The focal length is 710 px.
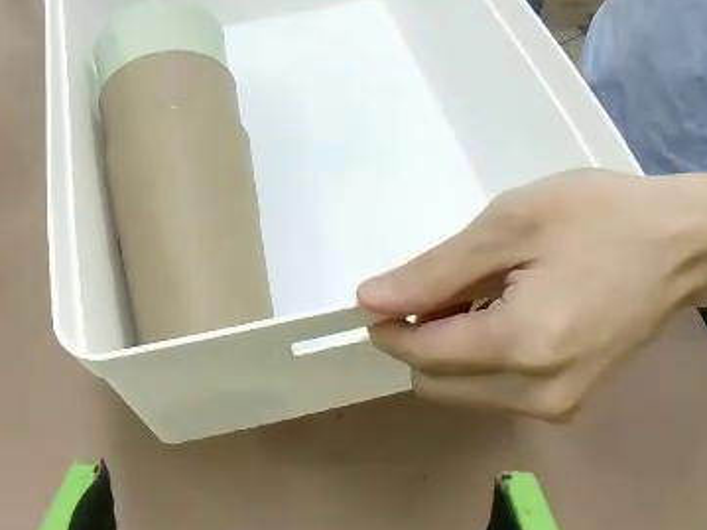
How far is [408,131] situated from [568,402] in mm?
258

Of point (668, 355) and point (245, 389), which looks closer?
point (245, 389)

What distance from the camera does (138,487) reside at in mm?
442

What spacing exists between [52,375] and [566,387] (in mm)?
383

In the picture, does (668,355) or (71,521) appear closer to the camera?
(71,521)

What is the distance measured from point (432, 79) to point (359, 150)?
80 millimetres

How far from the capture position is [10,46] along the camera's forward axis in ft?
2.333

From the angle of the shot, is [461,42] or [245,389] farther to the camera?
[461,42]

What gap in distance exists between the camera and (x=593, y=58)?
64.9 cm

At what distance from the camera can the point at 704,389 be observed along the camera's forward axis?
0.524 m

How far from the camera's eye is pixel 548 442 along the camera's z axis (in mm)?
489

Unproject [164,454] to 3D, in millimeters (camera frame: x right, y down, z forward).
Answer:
(-126, 130, 457)

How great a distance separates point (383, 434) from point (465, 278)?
25.8 centimetres

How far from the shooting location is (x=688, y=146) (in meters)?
0.566

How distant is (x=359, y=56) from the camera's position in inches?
19.68

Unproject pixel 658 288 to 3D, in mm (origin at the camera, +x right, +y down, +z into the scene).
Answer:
(112, 9, 241)

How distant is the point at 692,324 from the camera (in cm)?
56.0
